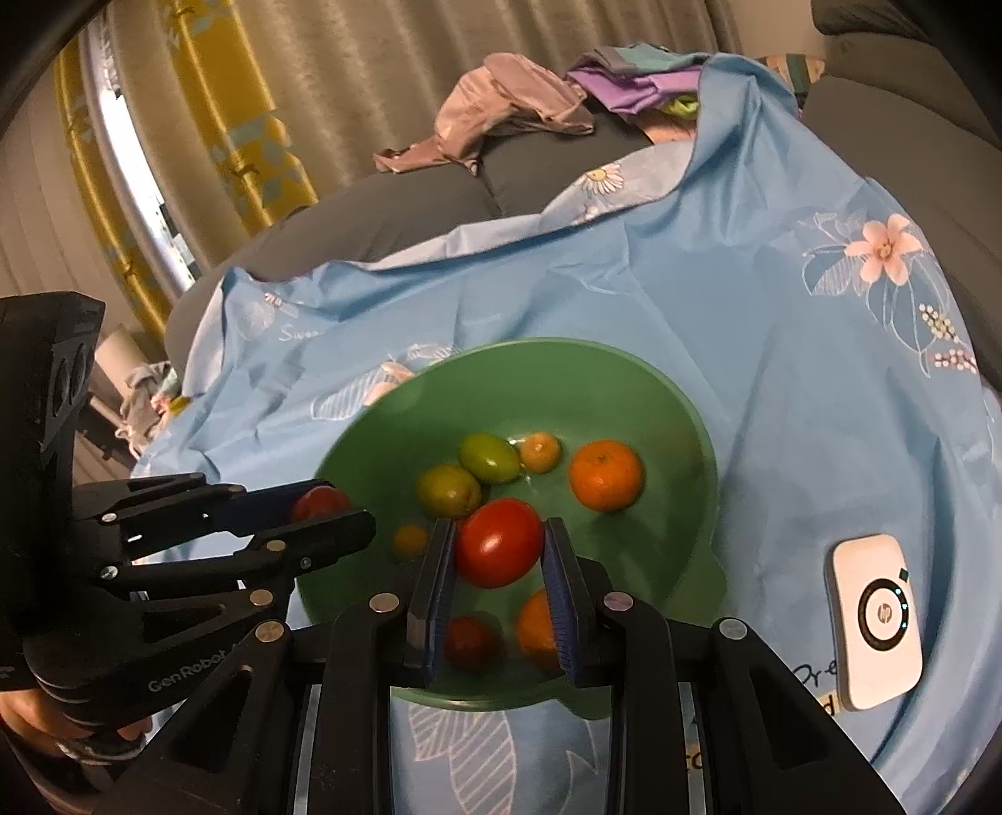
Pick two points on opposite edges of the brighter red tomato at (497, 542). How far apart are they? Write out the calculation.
Real span ≈ 2.4 cm
Opposite edges: (474, 513), (524, 575)
Apparent span = √((524 − 474)² + (575 − 513)²) = 80 px
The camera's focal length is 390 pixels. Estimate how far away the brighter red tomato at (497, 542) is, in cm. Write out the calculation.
Depth = focal length × real span ÷ apparent span = 390 × 2.4 ÷ 80 = 11.7 cm
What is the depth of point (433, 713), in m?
0.162
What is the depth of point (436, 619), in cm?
7.7
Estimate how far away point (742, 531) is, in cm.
18.5
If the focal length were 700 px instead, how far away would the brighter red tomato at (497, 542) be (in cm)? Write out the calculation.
Depth = focal length × real span ÷ apparent span = 700 × 2.4 ÷ 80 = 21.0 cm
